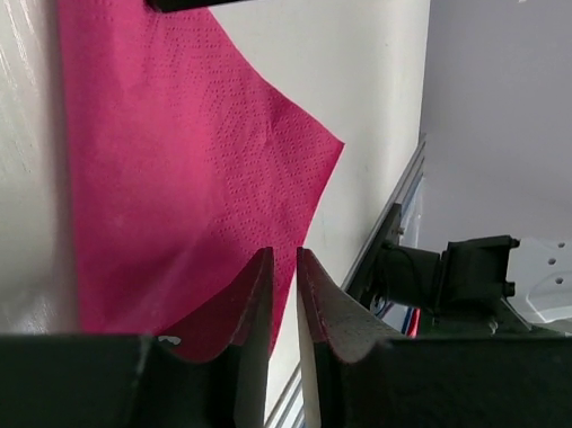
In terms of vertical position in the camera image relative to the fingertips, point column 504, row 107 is further up.
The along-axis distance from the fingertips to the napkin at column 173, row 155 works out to 2cm.
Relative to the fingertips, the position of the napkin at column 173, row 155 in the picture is higher.
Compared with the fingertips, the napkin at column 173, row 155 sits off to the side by 4cm left.
